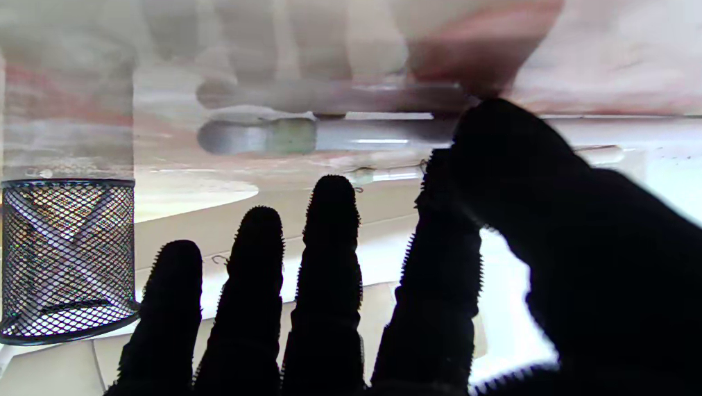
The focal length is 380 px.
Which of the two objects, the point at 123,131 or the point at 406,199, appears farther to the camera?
the point at 406,199

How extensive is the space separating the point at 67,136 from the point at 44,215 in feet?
0.548

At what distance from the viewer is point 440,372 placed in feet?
0.336

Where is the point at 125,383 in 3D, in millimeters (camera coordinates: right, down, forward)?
(-62, 51, 100)

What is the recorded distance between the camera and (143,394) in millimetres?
97

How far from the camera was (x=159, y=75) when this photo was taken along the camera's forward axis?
59mm

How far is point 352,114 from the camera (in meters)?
0.095

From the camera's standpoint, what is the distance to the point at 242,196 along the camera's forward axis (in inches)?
19.66

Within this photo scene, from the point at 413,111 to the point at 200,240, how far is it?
1.455ft

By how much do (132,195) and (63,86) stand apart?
9.39 inches

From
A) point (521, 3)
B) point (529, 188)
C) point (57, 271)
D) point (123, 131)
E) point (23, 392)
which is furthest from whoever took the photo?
point (23, 392)

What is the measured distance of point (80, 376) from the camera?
45.3 centimetres

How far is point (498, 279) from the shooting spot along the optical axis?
23.69 inches

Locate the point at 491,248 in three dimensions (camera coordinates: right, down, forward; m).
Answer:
(0.214, 0.077, 0.610)

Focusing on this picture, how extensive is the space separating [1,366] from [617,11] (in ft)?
1.049

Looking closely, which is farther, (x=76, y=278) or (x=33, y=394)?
(x=33, y=394)

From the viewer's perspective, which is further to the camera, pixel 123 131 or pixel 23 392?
pixel 23 392

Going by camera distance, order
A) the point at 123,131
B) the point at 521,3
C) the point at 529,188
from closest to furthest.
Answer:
the point at 521,3 → the point at 529,188 → the point at 123,131

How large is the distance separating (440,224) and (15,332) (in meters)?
0.264

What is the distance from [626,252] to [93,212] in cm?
27.8

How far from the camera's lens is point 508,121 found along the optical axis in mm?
76

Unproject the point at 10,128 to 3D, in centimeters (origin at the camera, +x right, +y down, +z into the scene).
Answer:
(-9.1, -1.8, 9.2)

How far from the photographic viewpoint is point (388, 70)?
0.064m
